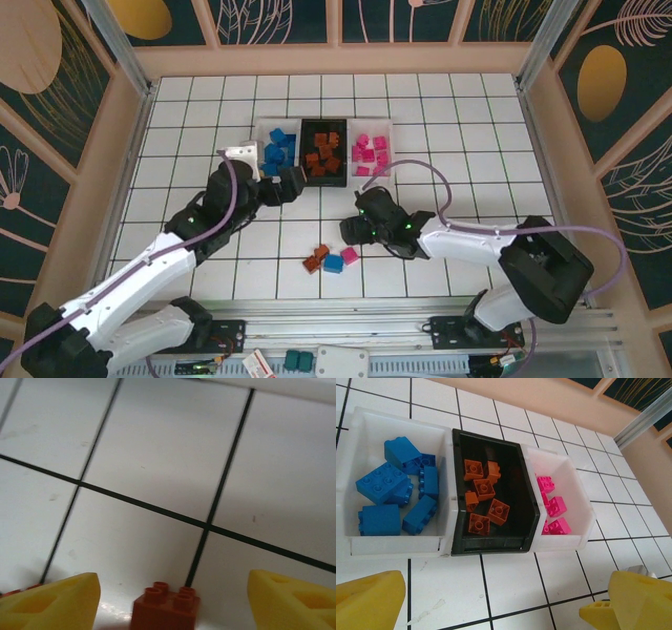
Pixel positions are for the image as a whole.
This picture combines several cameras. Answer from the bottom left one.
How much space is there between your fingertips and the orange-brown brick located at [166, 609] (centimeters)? 1.7 centimeters
